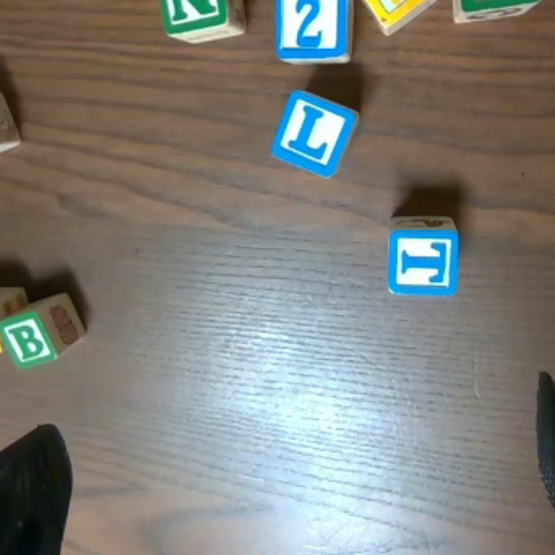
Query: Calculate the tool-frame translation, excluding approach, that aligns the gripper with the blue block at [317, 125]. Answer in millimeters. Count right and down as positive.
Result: 13, -29
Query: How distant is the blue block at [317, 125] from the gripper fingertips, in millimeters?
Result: 164
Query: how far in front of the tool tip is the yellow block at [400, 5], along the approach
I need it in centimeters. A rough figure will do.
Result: 16
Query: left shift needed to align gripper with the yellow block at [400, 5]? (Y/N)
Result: N
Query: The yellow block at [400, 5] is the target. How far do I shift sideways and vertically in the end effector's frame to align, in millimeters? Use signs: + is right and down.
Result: 45, -77
